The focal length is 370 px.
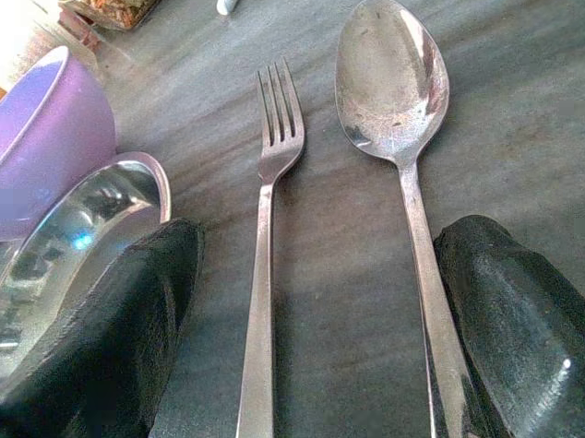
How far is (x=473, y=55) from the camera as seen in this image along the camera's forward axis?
0.383 ft

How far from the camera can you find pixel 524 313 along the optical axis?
63 mm

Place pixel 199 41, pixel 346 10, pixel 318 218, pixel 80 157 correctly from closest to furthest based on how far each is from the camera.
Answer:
pixel 318 218, pixel 346 10, pixel 80 157, pixel 199 41

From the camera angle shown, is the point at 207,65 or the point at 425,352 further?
the point at 207,65

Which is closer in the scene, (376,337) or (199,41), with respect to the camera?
(376,337)

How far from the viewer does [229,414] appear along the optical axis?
0.105 metres

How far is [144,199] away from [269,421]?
13.1cm

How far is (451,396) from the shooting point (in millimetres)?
75

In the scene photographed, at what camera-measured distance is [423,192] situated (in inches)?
4.21

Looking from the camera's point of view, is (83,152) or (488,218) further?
(83,152)

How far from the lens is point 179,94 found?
0.812 ft

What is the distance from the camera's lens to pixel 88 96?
225 mm

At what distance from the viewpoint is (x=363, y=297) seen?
10.1 centimetres

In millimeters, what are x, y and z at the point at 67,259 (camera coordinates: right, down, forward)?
(-121, 22, 199)

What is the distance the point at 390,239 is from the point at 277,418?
0.056 metres

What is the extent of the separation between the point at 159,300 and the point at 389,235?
64mm

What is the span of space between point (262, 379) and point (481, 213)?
0.071m

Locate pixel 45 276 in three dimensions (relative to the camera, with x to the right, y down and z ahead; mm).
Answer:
(-133, 31, 200)

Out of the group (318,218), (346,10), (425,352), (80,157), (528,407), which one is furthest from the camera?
(80,157)

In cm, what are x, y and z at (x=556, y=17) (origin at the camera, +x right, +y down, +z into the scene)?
(7.6, -5.8, 10.6)

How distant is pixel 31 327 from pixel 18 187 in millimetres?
74

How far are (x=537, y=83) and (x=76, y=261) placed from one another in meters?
0.215

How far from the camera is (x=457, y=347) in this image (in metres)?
0.080
